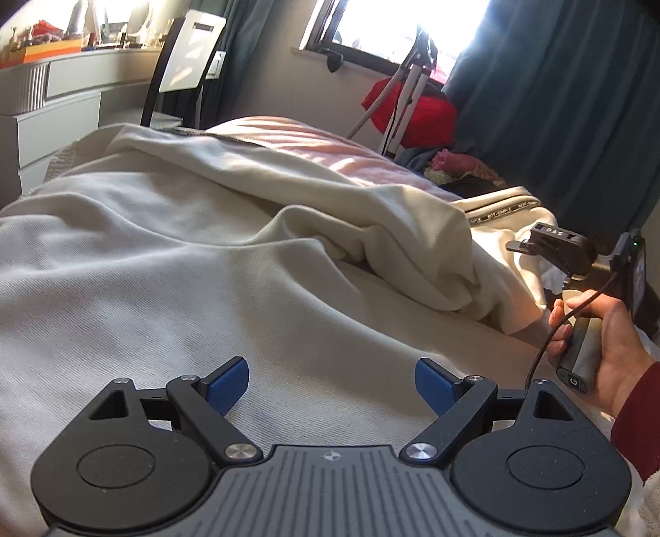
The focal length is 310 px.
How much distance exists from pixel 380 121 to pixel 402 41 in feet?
2.25

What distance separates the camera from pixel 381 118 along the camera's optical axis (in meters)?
1.13

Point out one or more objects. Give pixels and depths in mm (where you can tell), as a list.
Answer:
- bright window [392,24]
- white dresser [54,108]
- cream garment [206,247]: 201 mm
- striped trim band [504,211]
- white-backed chair [185,62]: 850 mm
- bed [288,142]: 459 mm

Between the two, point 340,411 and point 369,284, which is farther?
point 369,284

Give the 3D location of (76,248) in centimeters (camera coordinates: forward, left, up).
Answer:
(15.1, 17.4, 2.7)

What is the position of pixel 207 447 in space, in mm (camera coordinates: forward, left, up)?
(65, 32, -40)

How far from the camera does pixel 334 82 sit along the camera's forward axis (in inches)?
53.13

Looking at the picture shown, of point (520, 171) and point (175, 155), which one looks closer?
point (175, 155)

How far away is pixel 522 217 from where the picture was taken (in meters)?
0.40

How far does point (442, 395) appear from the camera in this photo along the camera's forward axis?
4.37 inches

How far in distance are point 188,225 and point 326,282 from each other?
0.391ft

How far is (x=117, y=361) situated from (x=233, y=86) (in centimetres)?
176.6

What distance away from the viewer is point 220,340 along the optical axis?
16.8cm

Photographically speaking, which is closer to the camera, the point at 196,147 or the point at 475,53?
the point at 196,147

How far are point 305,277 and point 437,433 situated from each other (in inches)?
6.10

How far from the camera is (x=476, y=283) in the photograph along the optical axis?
26.7cm

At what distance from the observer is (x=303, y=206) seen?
0.23m

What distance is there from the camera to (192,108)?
1166 mm
